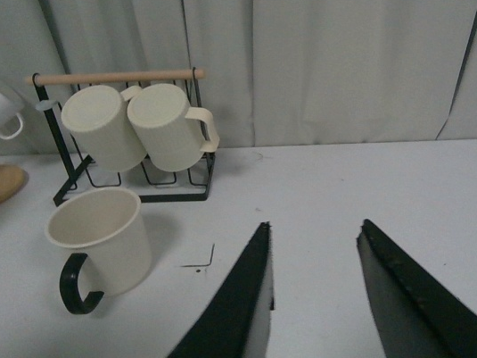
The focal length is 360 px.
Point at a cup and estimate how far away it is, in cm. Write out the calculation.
Pixel: (98, 228)
Endpoints: (86, 191), (112, 295)
Apparent size = sqrt((112 - 86)^2 + (295 - 191)^2) = 107 px
Real size ≈ 11.6 cm
Depth = focal length * real size / apparent size = 360 * 11.6 / 107 = 39.0 cm
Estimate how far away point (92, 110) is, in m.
0.426
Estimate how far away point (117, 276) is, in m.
0.367
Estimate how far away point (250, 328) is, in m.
0.065
